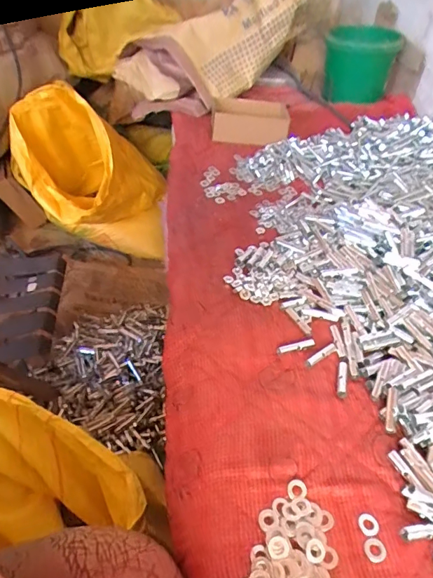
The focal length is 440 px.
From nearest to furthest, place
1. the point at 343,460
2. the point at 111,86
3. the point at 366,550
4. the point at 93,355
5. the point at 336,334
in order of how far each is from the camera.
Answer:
the point at 366,550, the point at 343,460, the point at 336,334, the point at 93,355, the point at 111,86

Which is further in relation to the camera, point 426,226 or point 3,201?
point 3,201

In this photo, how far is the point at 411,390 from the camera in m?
0.440

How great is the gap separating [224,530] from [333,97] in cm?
97.2

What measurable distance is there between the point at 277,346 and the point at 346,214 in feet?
0.813

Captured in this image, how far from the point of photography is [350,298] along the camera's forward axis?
1.776 feet

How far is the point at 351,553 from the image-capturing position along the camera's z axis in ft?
1.090

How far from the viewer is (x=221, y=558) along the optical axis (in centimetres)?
32.9

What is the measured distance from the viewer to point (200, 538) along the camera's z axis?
34.5 centimetres

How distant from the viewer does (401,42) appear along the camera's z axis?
3.270 ft

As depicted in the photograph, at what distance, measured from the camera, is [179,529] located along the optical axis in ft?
1.193

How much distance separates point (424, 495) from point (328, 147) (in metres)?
0.641

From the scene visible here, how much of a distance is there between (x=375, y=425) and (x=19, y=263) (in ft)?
2.469

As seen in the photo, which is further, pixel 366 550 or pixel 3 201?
pixel 3 201

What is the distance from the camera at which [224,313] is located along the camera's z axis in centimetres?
52.0

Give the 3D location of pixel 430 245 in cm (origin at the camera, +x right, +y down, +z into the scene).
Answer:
(27.9, -5.6, 57.5)

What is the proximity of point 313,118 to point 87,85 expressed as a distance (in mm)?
820

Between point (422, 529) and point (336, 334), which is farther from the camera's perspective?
point (336, 334)

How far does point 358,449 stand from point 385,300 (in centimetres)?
20.5

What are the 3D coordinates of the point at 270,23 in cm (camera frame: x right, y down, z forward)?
(11.6, -56.6, 94.3)

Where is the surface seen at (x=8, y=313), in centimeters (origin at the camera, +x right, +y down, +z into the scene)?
(-38.0, 4.5, 80.7)

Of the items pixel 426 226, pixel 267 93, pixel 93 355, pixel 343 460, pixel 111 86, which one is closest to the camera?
pixel 343 460

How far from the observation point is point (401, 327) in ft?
1.644
